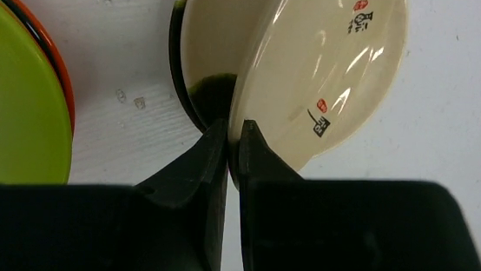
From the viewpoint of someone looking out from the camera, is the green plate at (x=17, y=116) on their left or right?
left

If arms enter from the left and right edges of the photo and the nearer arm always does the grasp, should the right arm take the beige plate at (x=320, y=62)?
yes

